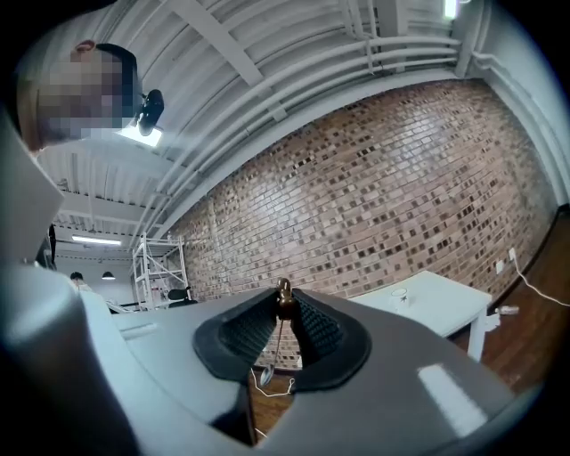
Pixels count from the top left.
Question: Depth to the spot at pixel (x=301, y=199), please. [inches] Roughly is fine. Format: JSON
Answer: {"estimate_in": 44}

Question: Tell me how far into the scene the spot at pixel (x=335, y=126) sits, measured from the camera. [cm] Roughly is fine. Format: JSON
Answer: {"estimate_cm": 106}

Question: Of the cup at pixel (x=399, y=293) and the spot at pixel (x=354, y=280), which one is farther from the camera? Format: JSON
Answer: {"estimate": "spot at pixel (x=354, y=280)"}

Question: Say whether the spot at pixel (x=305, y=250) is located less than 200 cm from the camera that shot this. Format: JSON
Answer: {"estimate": true}

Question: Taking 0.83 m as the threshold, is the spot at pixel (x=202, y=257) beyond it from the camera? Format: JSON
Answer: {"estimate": true}

